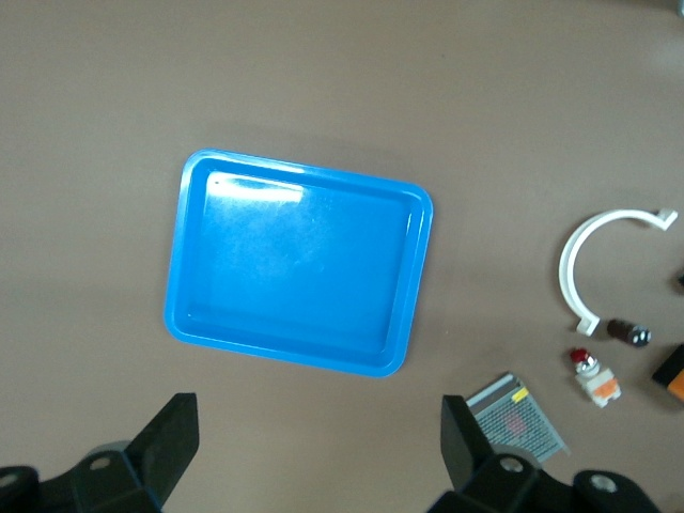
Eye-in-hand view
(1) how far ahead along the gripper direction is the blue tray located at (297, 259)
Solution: 417 mm.
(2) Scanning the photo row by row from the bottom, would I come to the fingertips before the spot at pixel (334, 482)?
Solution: No.
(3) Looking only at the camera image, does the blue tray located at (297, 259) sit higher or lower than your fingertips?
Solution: Higher.
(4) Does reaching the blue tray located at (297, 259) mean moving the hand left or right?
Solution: Left.
